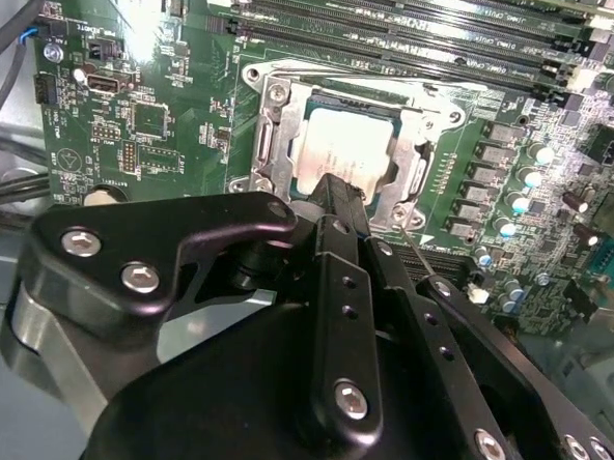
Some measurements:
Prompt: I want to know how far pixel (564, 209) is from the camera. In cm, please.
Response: Roughly 21.3 cm

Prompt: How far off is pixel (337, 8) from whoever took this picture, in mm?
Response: Roughly 166 mm

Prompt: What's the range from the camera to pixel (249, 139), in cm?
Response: Roughly 19.7 cm

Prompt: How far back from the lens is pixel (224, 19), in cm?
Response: Roughly 16.1 cm

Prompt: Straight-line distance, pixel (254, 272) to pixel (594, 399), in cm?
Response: Roughly 18.6 cm

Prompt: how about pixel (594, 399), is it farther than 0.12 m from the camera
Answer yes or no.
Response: Yes

